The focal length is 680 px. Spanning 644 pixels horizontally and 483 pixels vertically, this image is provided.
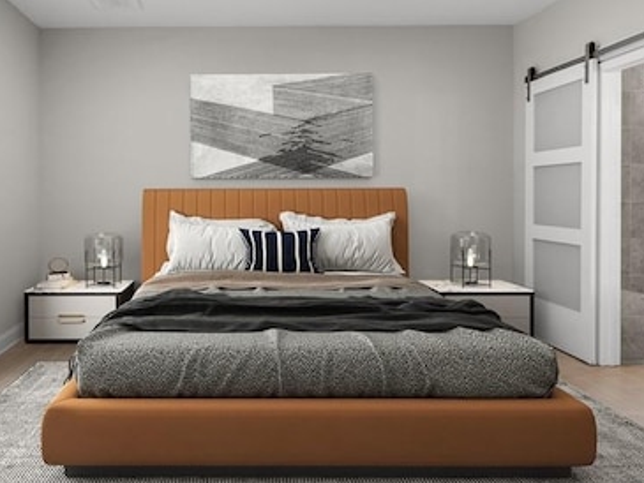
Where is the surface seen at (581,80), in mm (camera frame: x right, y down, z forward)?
(1700, -1080, 4730)

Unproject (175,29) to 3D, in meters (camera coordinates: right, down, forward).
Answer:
(-1.19, -1.73, 5.35)

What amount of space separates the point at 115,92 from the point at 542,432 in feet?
13.4

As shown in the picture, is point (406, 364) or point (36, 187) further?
point (36, 187)

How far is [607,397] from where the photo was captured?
404cm

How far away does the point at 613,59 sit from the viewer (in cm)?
441

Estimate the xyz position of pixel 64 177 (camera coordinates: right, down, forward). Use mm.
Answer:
(-2113, -526, 5345)

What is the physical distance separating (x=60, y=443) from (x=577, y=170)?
3.77 meters

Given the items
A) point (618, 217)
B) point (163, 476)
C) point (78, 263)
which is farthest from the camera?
point (78, 263)

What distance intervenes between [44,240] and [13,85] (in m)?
1.33

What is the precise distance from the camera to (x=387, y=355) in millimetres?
2751

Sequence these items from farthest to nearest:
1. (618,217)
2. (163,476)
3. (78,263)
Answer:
(78,263) → (618,217) → (163,476)

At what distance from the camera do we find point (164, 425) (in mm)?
2547

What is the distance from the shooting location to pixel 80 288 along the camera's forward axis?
16.2 feet

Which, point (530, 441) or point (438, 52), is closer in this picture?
point (530, 441)

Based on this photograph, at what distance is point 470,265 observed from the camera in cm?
538

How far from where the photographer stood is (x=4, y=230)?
4.59 metres

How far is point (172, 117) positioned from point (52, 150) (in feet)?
3.38

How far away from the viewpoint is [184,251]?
4.73m

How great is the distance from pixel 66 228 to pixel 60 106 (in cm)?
100

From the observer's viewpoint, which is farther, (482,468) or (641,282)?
(641,282)

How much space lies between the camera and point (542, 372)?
2.81 m

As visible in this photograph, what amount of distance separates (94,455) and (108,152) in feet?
11.0
